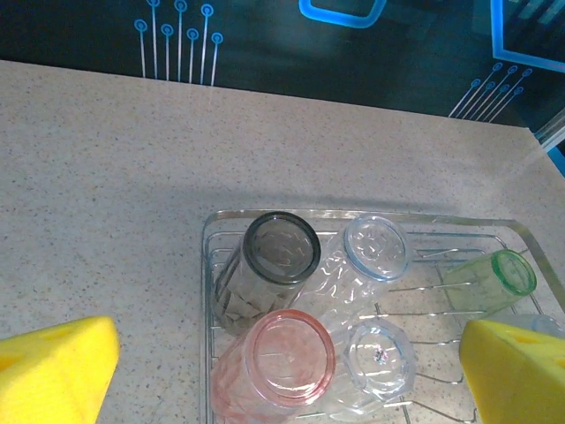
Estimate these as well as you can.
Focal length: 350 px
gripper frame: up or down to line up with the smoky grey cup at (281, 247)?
Down.
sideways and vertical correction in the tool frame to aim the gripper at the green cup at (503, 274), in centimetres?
Right by 24.2 centimetres / down by 16.3 centimetres.
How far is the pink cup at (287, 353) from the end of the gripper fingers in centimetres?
13.8 centimetres.
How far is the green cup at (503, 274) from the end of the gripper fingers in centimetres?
38.1 centimetres.
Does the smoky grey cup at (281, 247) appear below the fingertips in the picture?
No.
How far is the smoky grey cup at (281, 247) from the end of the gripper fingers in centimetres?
16.7 centimetres.
